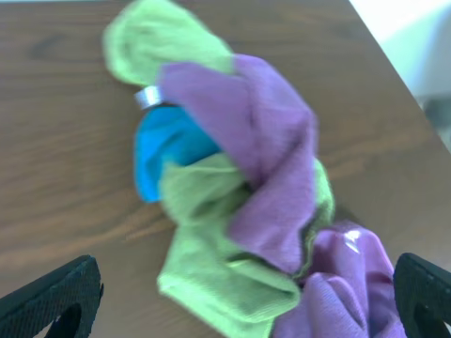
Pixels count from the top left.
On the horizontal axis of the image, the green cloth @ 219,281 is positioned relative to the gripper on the left.
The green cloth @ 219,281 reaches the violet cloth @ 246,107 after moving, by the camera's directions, 26 millimeters to the right, 172 millimeters up and 27 millimeters forward.
